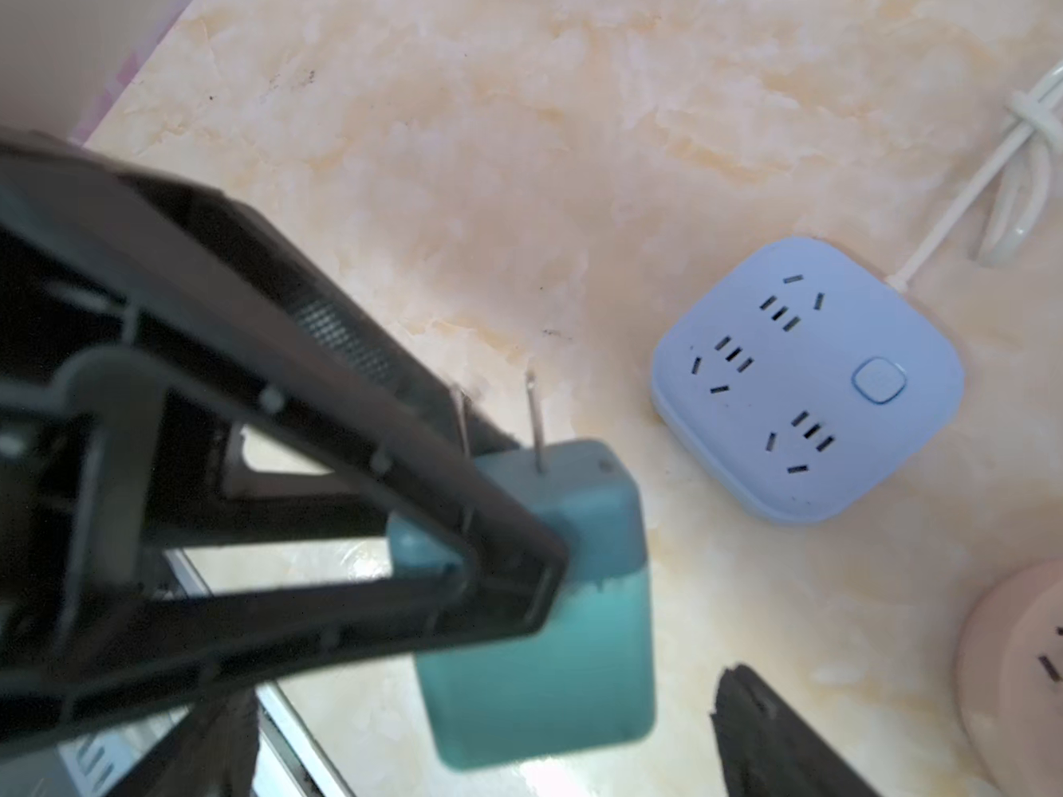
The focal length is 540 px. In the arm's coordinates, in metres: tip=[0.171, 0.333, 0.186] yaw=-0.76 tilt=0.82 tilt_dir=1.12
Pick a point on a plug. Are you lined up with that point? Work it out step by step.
Plug: pixel (550, 661)
Spot straight below the gripper: (476, 703)
Gap right in the image ≈ 0.014 m
Gap up in the image ≈ 0.008 m
Image right, in the arm's axes = (cos(yaw), sin(yaw)) = (cos(-0.76), sin(-0.76)) = (0.725, -0.689)
Image up, in the arm's axes = (-sin(yaw), cos(yaw)) = (0.689, 0.725)
Move = gap right · image right + gap up · image up = 0.014 · (0.725, -0.689) + 0.008 · (0.689, 0.725) = (0.016, -0.004) m
Target = tip + move = (0.171, 0.333) + (0.016, -0.004) = (0.187, 0.329) m
Distance to move = √(0.016² + (-0.004)²) = 0.016 m
Lined up (within 0.02 m)? 0.016 < 0.02, so yes
